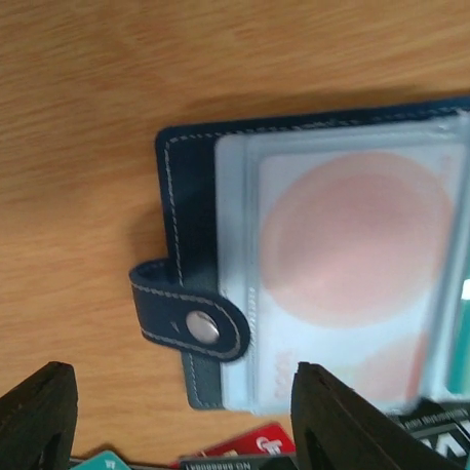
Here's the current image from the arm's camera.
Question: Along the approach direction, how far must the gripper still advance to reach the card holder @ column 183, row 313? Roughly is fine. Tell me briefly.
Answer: 17 mm forward.

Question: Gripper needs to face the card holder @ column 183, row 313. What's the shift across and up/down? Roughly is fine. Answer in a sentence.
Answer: Adjust 0 mm left and 8 mm up.

